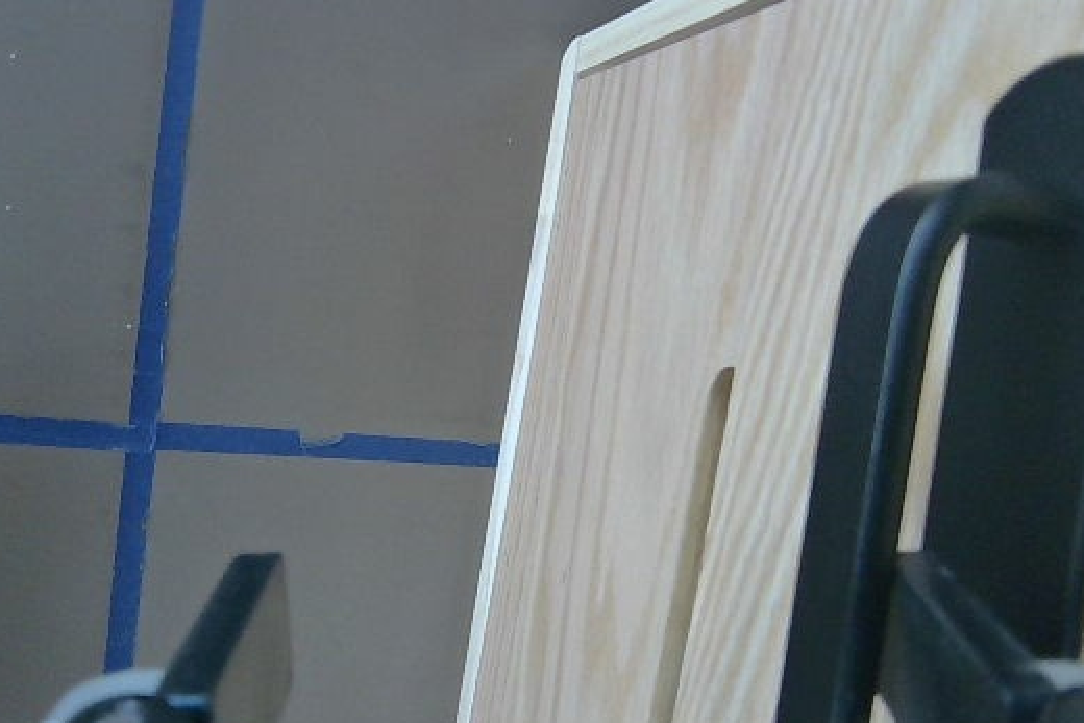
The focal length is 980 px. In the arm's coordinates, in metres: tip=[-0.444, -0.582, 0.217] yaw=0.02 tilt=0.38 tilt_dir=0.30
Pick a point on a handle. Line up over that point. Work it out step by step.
Handle: at (866, 476)
Going straight down, the gripper lands at: (344, 398)
Error right in the image: about 0.030 m
Error up in the image: about 0.021 m (measured in the arm's xy plane; from this camera angle, the point appears below the landing spot)
Image right, in the arm's axes = (cos(yaw), sin(yaw)) = (cos(0.02), sin(0.02)) = (1.000, 0.020)
Image up, in the arm's axes = (-sin(yaw), cos(yaw)) = (-0.020, 1.000)
Move = error right * image right + error up * image up = 0.030 * (1.000, 0.020) + 0.021 * (-0.020, 1.000) = (0.030, 0.022) m
Goal = tip + move = (-0.444, -0.582) + (0.030, 0.022) = (-0.414, -0.560) m
Distance to move = sqrt(0.030^2 + 0.022^2) = 0.037 m
Lined up to begin with (within 0.02 m)? 0.037 >= 0.02, so no
